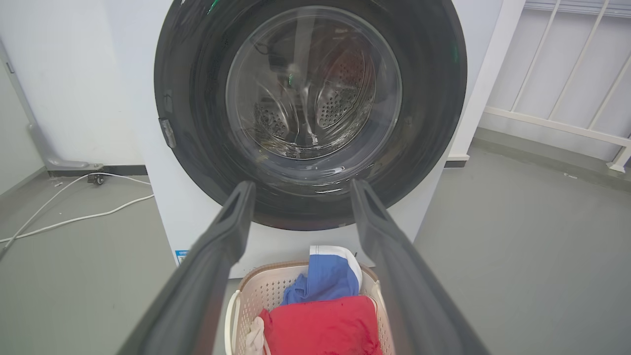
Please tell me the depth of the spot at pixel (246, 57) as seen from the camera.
It's roughly 380 mm from the lens.
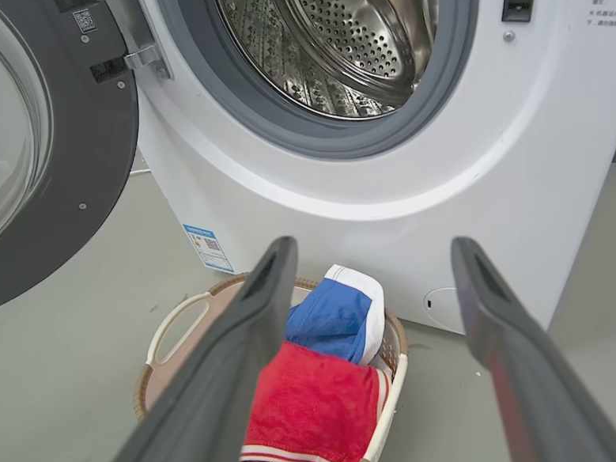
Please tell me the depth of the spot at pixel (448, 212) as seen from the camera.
It's roughly 426 mm from the lens.
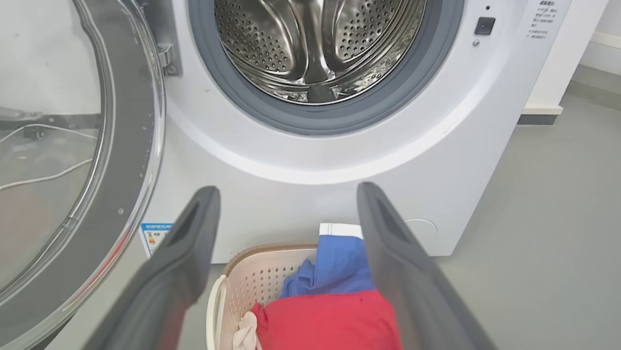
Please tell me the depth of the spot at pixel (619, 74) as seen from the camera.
It's roughly 1657 mm from the lens.
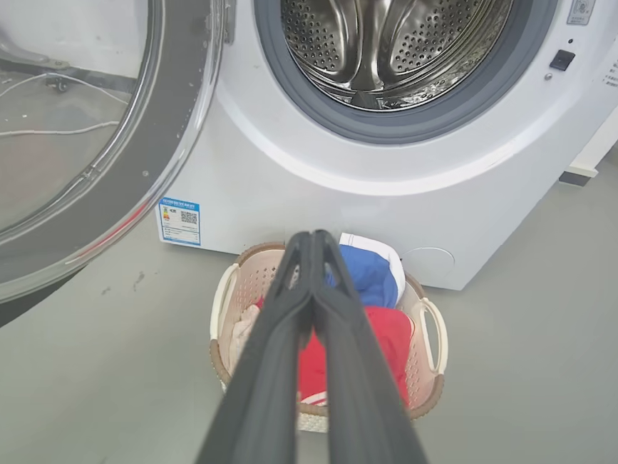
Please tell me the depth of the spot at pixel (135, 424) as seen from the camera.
It's roughly 489 mm from the lens.
